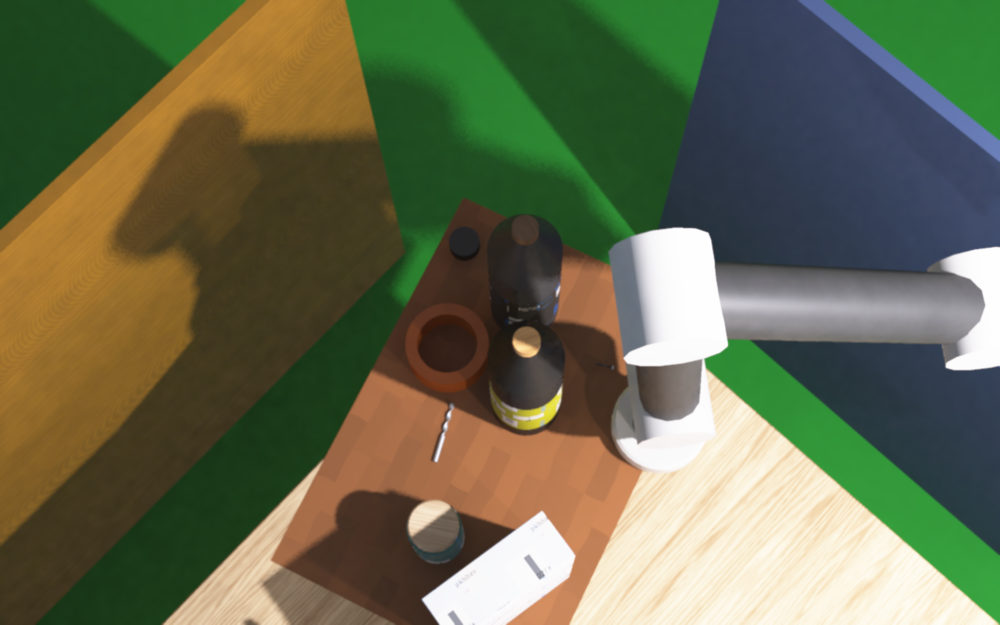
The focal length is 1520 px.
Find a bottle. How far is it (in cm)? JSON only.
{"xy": [526, 376], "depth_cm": 168.4}
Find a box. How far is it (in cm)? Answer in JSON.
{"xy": [505, 577], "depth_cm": 165.9}
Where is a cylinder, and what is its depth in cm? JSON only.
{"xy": [464, 243], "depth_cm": 198.0}
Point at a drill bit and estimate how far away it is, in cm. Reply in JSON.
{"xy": [442, 435], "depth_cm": 192.7}
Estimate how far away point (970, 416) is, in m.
2.348
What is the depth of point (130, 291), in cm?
203.9
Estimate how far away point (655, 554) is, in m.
1.889
